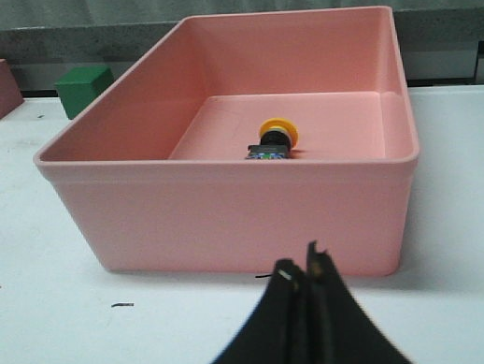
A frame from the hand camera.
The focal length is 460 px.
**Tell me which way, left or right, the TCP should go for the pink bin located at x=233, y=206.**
Left

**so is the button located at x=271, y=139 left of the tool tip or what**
Yes

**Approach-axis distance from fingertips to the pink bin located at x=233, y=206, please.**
166 millimeters

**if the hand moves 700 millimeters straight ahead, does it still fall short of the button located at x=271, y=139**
No

